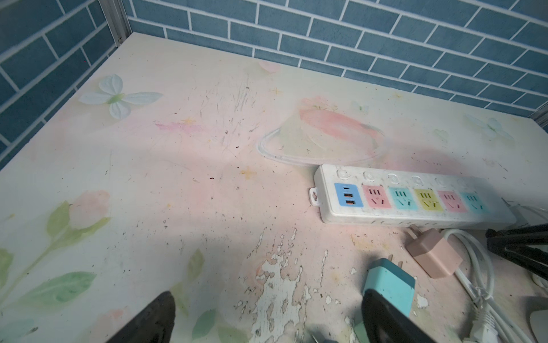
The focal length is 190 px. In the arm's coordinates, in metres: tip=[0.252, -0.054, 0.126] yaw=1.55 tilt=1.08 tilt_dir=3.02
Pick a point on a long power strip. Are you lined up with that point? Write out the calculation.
Long power strip: at (366, 195)
Spot straight below the gripper: (244, 309)
Offset right in the image ≈ 0.158 m
Offset up in the image ≈ 0.125 m
Image right, in the arm's axes = (cos(yaw), sin(yaw)) = (cos(1.55), sin(1.55)) = (0.021, 1.000)
Image up, in the arm's axes = (-sin(yaw), cos(yaw)) = (-1.000, 0.021)
Move = offset right * image right + offset up * image up = 0.158 * (0.021, 1.000) + 0.125 * (-1.000, 0.021) = (-0.122, 0.161) m
Target = tip + move = (0.252, -0.054) + (-0.122, 0.161) = (0.130, 0.107) m
Length of the move = sqrt((-0.122)^2 + 0.161^2) = 0.202 m
Lined up (within 0.02 m)? 0.202 >= 0.02, so no
